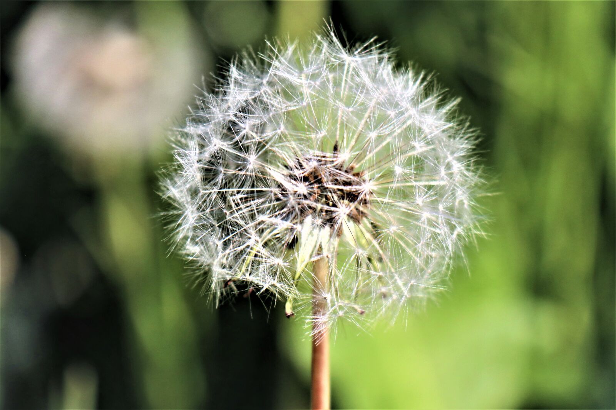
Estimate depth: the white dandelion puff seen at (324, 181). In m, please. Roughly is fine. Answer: Approximately 0.09 meters
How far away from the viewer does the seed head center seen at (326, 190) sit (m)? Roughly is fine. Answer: Approximately 0.09 meters
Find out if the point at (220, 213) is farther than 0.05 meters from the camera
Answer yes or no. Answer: Yes
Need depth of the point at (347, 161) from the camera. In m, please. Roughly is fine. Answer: Approximately 0.10 meters
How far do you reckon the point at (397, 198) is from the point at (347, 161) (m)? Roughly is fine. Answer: Approximately 0.01 meters
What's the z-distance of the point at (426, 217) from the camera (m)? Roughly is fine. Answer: Approximately 0.10 meters
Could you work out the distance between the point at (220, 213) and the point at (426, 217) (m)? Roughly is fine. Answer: Approximately 0.03 meters
